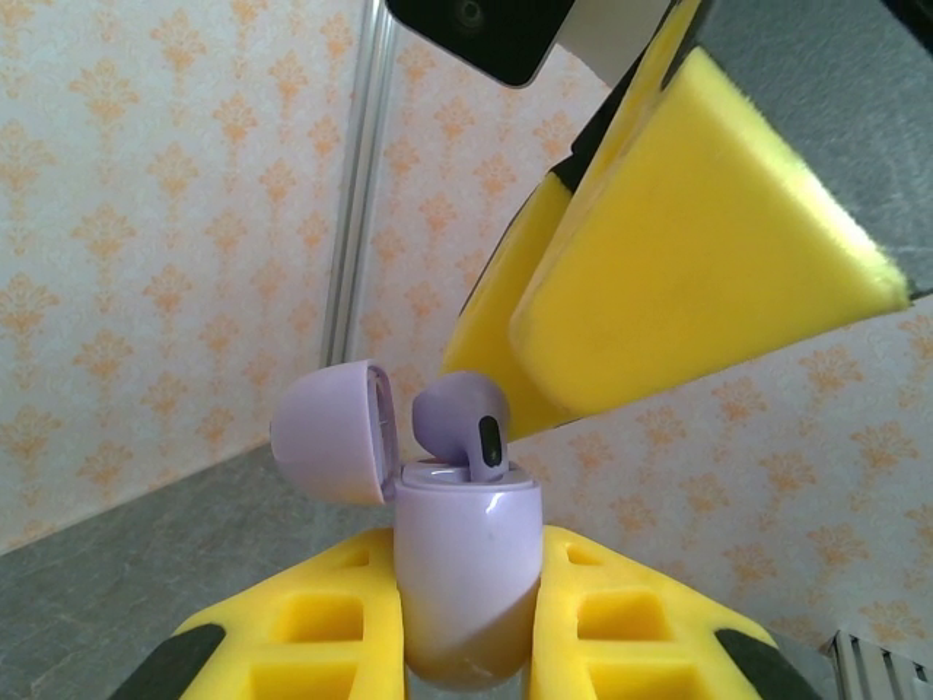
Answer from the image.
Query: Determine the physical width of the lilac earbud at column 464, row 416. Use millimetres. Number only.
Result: 14
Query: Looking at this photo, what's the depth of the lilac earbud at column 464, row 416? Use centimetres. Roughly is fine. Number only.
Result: 8
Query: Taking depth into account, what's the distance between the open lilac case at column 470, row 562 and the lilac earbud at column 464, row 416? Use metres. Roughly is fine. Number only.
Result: 0.02
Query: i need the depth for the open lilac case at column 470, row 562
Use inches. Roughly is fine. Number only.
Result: 3
